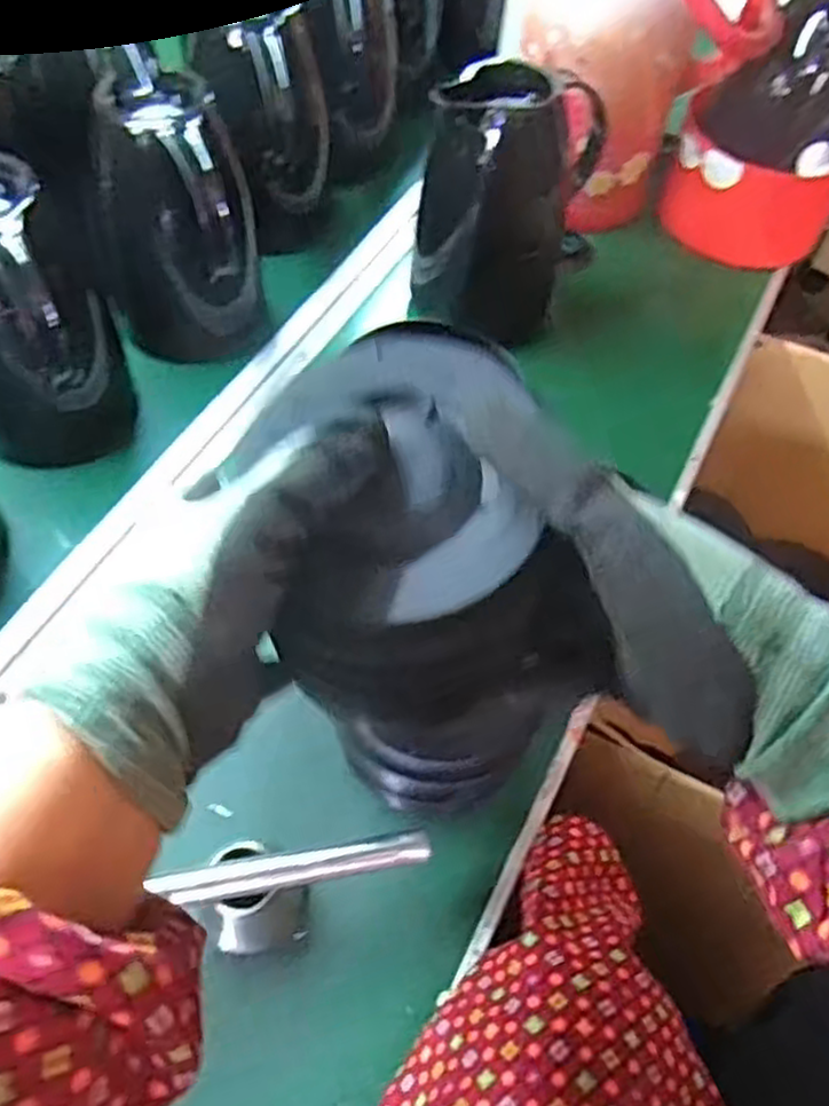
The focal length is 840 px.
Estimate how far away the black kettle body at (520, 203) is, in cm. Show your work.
Edges: (532, 64), (445, 322)
Physical size ≈ 22.5 cm
Size in pixels = √((532 − 445)² + (322 − 64)²) = 272 px
Distance = focal length × physical size / size in pixels = 840 × 22.5 / 272 = 69.5 cm
